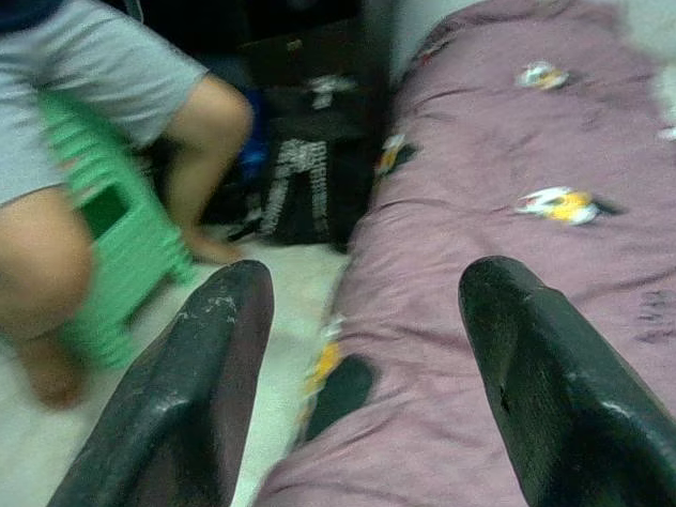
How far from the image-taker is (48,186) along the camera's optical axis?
0.62m

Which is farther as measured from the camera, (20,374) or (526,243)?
(20,374)

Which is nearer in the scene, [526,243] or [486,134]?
[526,243]

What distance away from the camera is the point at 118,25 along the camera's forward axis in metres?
0.76

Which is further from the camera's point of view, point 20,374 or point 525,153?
point 20,374

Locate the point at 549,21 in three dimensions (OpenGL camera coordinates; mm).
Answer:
(520, 571, -1060)

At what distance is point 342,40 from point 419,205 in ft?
1.69

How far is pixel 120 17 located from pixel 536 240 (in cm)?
79.1

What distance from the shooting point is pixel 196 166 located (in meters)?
0.94

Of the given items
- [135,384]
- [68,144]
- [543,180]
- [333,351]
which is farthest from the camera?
[68,144]

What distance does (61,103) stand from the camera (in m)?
0.78

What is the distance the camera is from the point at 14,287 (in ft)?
1.83

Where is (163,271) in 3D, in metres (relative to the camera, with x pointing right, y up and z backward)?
(-0.424, -0.043, -1.054)

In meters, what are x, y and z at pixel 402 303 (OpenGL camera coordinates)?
(0.076, -0.058, -0.509)

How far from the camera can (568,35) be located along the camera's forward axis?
3.357 feet

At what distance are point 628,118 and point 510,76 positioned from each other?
25.7cm

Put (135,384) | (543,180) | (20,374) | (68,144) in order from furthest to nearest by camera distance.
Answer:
(20,374) > (68,144) > (543,180) > (135,384)

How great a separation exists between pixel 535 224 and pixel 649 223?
157mm

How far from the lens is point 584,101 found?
90.0 cm

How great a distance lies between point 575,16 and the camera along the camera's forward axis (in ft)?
3.48

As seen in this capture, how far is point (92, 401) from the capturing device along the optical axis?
93.2 centimetres

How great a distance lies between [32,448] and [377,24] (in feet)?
3.84

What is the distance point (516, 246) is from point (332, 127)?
638mm
